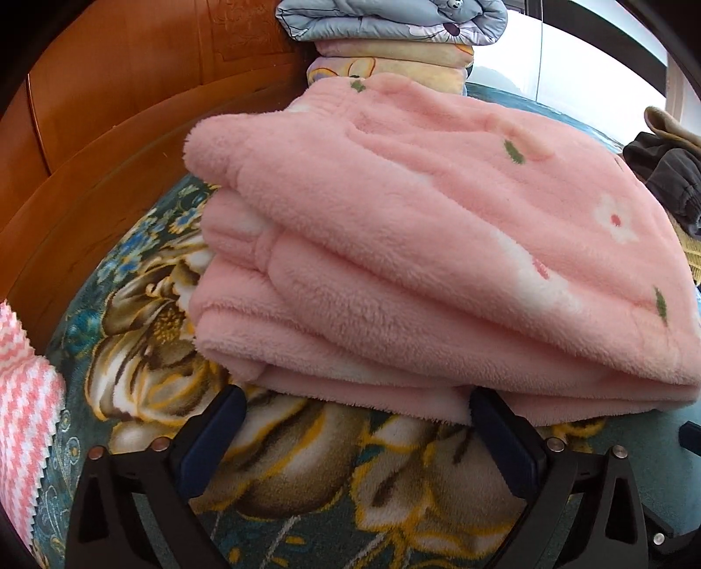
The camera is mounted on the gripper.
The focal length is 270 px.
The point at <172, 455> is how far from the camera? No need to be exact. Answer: About 6 centimetres.
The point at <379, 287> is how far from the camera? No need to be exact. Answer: About 8 centimetres.
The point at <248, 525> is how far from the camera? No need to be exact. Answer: About 8 centimetres.
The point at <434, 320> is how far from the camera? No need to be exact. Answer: About 8 centimetres.
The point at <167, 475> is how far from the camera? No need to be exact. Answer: About 5 centimetres.
